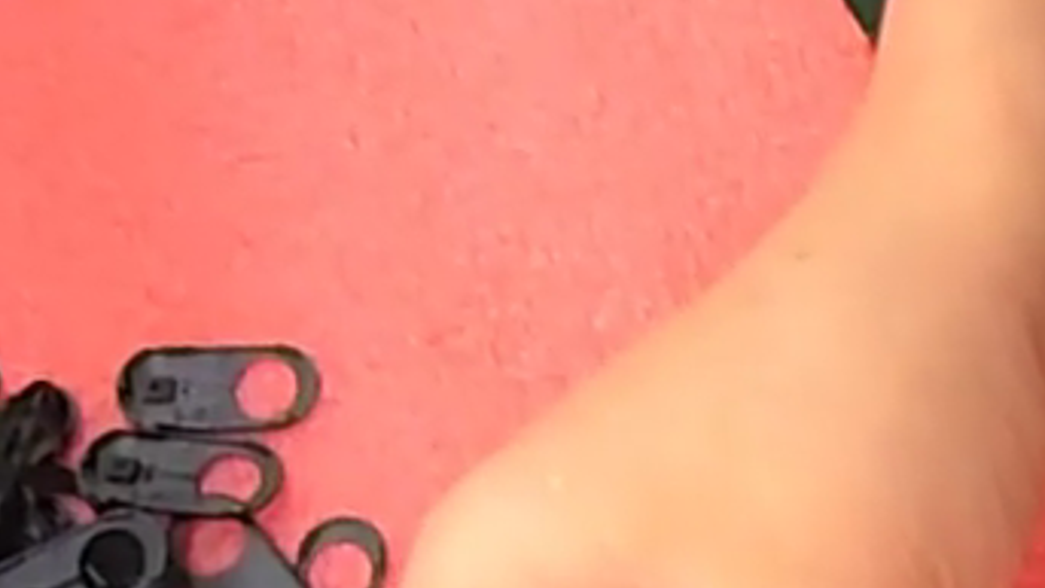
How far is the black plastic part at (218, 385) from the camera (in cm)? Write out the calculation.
Opposite edges: (115, 390), (320, 390)
Actual span ≈ 3.3 cm
Apparent span = 320 - 115 = 205 px
Focal length ≈ 1850 px
Distance from the camera = focal length × actual span / apparent span = 1850 × 3.3 / 205 = 29.8 cm
